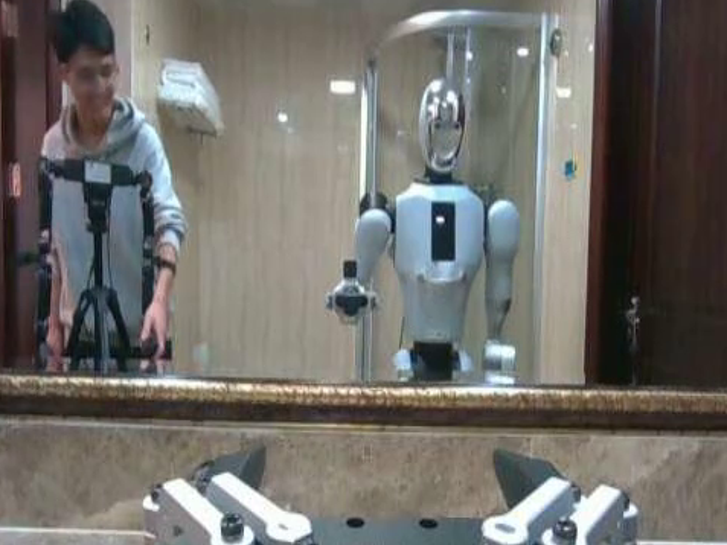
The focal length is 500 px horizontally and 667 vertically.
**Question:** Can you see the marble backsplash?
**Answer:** Yes

